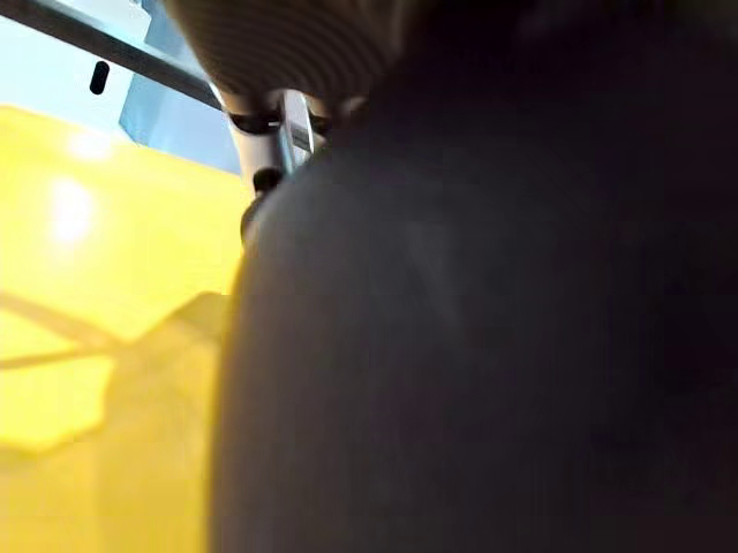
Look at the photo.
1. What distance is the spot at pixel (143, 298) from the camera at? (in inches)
The range from the camera to the spot at pixel (143, 298) is 5.1 in.
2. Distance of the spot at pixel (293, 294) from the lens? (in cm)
Seen from the camera, the spot at pixel (293, 294) lies at a depth of 6.0 cm.
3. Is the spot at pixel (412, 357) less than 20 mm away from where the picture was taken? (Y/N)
N
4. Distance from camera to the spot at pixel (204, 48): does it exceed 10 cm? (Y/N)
N
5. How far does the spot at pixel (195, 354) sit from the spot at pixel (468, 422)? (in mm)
The distance separating the spot at pixel (468, 422) and the spot at pixel (195, 354) is roughly 159 mm.
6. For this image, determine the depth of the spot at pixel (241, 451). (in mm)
The spot at pixel (241, 451) has a depth from the camera of 66 mm.
